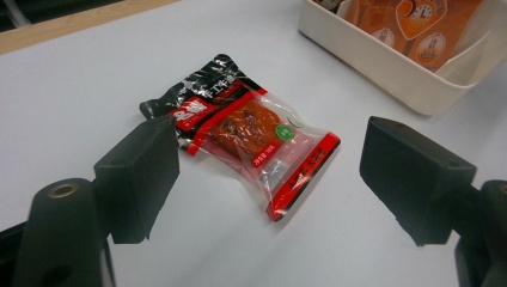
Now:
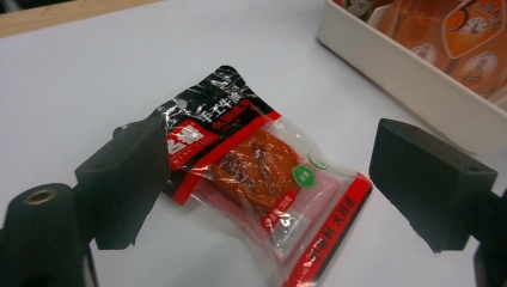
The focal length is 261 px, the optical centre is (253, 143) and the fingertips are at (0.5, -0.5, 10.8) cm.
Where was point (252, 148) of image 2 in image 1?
[244, 114]
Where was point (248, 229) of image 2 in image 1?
[243, 170]
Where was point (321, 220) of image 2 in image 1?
[297, 163]
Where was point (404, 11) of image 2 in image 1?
[365, 2]
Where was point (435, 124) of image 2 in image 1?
[397, 95]
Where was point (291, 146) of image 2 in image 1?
[275, 112]
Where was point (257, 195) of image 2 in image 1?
[248, 145]
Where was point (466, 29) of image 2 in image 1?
[416, 15]
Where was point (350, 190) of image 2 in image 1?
[322, 143]
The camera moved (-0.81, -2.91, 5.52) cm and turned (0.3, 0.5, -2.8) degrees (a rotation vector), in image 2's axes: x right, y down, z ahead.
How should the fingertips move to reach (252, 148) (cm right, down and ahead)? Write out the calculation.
Same point in image 1: (244, 114)
Lens distortion: small
Corrected for the turn = (244, 114) rotated by (-0.3, -0.5, 2.8) degrees = (243, 115)
Shift in y = 115 - 148 = -33 px
Pixels from centre = 115 - 143 = -28 px
Depth = (focal length * move down - pixels from centre * move ahead) / shift = (261 * (-2.91) - (-28) * 5.52) / (-33) = (-759.51 - (-154.56)) / (-33) = -604.95 / (-33) = 18.3 cm
Right of the camera = (x - centre x) * depth / focal length = (252 - 253) * 18.3 / 261 = -0.1 cm
Down from the camera = (y - centre y) * depth / focal length = (148 - 143) * 18.3 / 261 = 0.4 cm
Offset = (right, down, depth) - fingertips = (-0.1, 0.4, 18.3) - (0.5, -0.5, 10.8) = (-0.6, 0.9, 7.5) cm
Between the fingers? no
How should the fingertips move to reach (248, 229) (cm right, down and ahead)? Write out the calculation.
Same point in image 1: (243, 170)
Lens distortion: small
Corrected for the turn = (243, 170) rotated by (-0.3, -0.5, 2.8) degrees = (239, 171)
Shift in y = 171 - 229 = -58 px
Pixels from centre = 171 - 143 = 28 px
Depth = (focal length * move down - pixels from centre * move ahead) / shift = (261 * (-2.91) - 28 * 5.52) / (-58) = (-759.51 - 154.56) / (-58) = -914.07 / (-58) = 15.8 cm
Right of the camera = (x - centre x) * depth / focal length = (248 - 253) * 15.8 / 261 = -0.3 cm
Down from the camera = (y - centre y) * depth / focal length = (229 - 143) * 15.8 / 261 = 5.2 cm
Offset = (right, down, depth) - fingertips = (-0.3, 5.2, 15.8) - (0.5, -0.5, 10.8) = (-0.8, 5.7, 5.0) cm
Between the fingers? no
